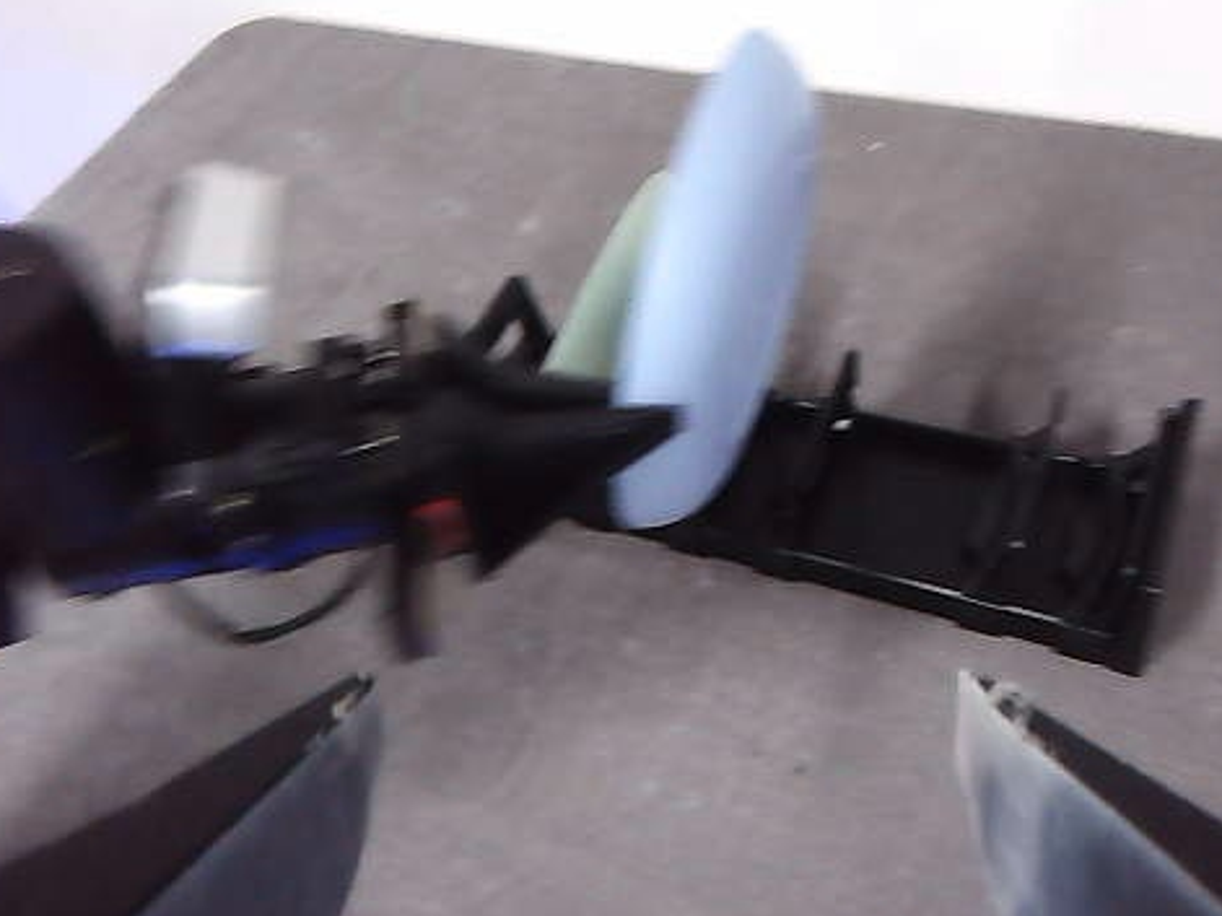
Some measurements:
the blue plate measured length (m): 0.198
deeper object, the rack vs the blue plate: rack
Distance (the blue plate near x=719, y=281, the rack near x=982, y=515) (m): 0.273
